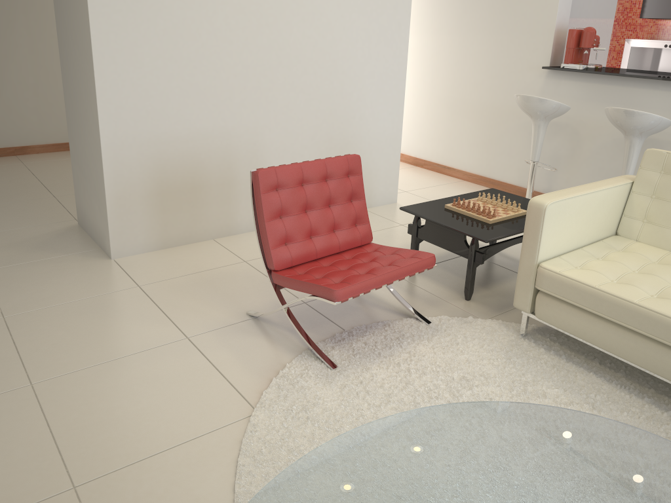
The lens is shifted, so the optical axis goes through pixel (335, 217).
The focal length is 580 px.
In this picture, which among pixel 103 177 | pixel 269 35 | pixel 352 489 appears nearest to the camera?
pixel 352 489

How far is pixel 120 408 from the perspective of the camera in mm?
2333

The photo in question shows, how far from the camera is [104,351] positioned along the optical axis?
8.93 ft

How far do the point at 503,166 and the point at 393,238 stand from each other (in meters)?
1.88

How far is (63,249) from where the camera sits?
12.7 ft

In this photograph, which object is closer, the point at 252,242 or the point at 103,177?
the point at 103,177

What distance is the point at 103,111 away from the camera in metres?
3.46

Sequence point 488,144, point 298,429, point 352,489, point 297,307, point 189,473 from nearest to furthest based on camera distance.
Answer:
point 352,489, point 189,473, point 298,429, point 297,307, point 488,144

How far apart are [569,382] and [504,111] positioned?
11.2ft

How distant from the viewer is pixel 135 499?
1897 mm

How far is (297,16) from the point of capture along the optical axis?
13.3 feet

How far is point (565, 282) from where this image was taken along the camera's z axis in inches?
105

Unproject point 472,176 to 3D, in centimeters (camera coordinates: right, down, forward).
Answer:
(140, -42, 593)

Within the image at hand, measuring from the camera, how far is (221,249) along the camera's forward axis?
3.98 metres

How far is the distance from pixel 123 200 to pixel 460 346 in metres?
2.25

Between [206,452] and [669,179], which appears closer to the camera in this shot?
[206,452]

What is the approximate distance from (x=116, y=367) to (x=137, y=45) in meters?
1.92

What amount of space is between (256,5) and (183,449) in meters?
2.85

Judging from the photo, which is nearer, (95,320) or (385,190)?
(95,320)

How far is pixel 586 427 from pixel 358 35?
342cm

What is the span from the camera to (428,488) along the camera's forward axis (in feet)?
4.77

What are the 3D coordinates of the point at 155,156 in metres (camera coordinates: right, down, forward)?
(-1.16, -0.39, 3.73)

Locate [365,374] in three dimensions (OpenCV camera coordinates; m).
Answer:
(0.14, 0.70, 2.60)
